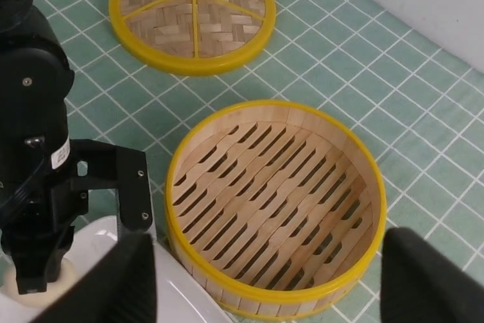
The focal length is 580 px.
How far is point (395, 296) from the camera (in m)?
0.107
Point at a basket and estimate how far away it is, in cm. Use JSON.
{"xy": [275, 193], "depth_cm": 62.2}
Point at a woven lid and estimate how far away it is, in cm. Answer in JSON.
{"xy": [190, 0], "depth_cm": 76.6}
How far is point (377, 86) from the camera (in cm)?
75.6
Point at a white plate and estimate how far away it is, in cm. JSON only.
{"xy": [193, 322], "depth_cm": 55.4}
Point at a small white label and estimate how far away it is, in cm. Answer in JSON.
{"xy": [61, 155], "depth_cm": 41.6}
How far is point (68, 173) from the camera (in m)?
0.431
